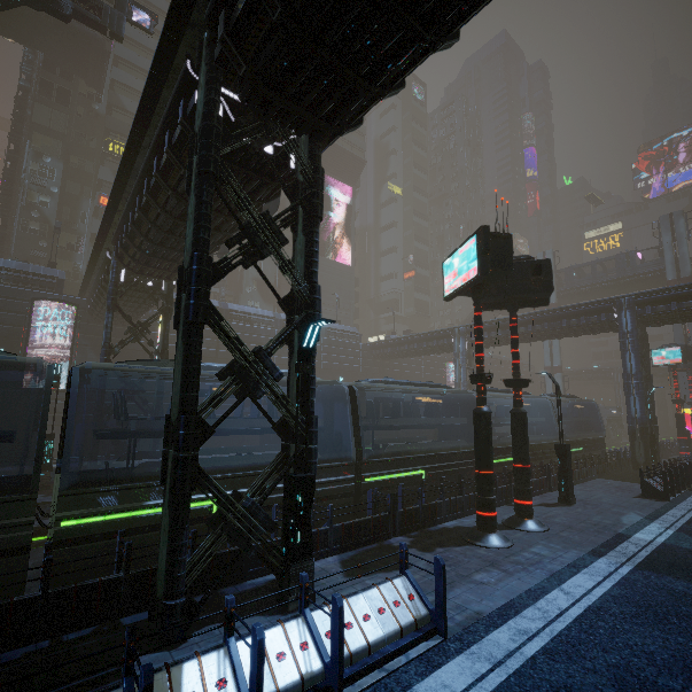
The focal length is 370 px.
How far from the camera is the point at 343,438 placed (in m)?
12.7

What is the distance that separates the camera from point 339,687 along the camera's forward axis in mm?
4784

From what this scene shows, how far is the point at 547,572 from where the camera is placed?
8.97 m

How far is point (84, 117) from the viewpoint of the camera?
4071 cm

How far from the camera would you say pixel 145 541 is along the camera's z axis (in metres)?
8.22

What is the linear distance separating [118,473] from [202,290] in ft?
22.4

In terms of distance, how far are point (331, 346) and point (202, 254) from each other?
36386 millimetres

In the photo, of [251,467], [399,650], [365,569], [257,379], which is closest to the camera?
[399,650]

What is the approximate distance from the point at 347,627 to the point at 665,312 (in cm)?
2982

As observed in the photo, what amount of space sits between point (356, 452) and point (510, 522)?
572 cm

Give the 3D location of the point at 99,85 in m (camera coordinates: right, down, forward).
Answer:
(-26.45, -27.86, 39.40)

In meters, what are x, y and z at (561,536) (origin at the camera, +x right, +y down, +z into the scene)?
(6.79, 6.02, 11.58)

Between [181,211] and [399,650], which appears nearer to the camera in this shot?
[399,650]

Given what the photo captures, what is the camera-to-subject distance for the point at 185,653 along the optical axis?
5680 mm

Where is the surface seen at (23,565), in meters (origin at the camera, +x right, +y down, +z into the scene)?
(-6.22, 4.23, 6.90)

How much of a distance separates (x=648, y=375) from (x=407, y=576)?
29.1 metres

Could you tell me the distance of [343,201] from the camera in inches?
2620

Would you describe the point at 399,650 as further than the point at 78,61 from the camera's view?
No

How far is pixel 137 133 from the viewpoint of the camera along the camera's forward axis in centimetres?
1128

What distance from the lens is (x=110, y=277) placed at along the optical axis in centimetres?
1796

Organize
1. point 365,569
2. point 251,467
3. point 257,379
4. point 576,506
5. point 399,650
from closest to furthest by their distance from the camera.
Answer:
point 399,650 < point 257,379 < point 365,569 < point 251,467 < point 576,506

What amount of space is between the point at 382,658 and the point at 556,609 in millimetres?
4049

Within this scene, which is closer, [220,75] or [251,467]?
[220,75]
